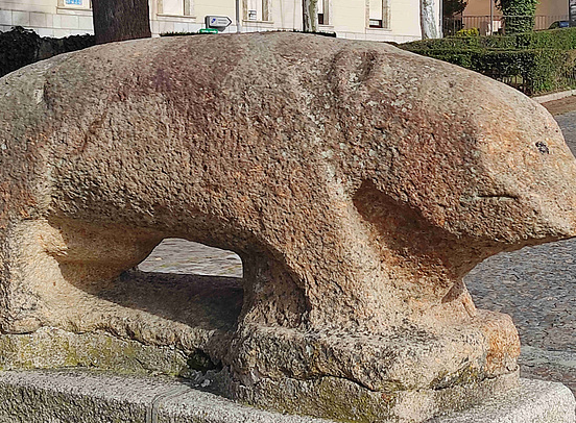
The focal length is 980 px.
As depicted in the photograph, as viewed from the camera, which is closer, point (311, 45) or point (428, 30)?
point (311, 45)

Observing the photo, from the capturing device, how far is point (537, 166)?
121 inches

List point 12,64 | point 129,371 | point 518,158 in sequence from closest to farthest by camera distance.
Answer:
point 518,158 → point 129,371 → point 12,64

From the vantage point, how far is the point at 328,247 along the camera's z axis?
322cm

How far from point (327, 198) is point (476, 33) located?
31653 millimetres

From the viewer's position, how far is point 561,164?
10.3 ft

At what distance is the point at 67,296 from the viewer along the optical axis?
396 cm

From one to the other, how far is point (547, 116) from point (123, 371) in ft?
6.04

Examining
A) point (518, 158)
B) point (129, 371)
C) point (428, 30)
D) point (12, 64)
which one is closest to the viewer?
point (518, 158)

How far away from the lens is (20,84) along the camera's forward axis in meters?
3.78

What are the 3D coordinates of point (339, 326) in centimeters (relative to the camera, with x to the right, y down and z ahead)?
(17, 38, 324)

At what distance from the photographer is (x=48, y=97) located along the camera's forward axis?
12.1ft

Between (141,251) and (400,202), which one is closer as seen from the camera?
(400,202)

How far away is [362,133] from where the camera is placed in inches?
124

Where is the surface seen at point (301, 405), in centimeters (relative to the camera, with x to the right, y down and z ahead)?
(4, 65, 324)

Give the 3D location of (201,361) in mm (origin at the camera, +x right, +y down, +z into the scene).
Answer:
(-321, 559, 3650)

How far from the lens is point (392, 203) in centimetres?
322

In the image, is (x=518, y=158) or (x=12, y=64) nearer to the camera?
(x=518, y=158)

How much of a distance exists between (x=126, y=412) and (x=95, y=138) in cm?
99

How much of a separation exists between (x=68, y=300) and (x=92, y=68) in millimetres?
957

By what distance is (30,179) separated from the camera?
144 inches

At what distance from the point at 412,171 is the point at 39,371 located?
1.71 meters

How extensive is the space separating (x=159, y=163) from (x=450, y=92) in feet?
3.36
